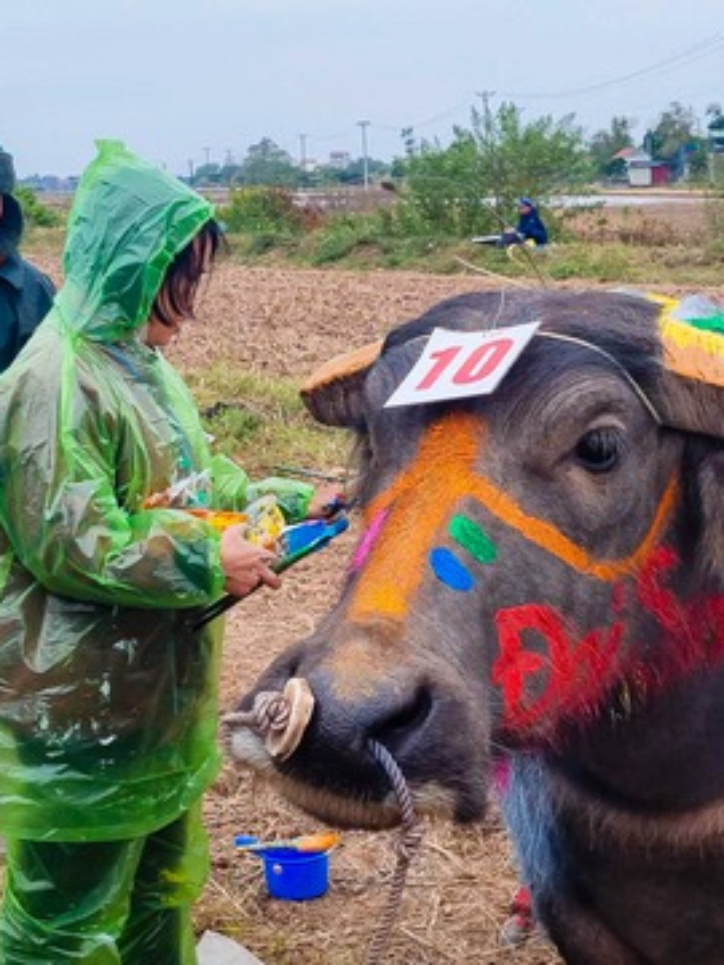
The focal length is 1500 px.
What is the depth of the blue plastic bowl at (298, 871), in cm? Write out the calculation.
Endpoints: (262, 874), (330, 874)
Actual size ~ 18.5 cm
Size in the image = 330 - 262 = 68 px
Depth = focal length * actual size / size in the image = 1500 * 18.5 / 68 = 408.1 cm
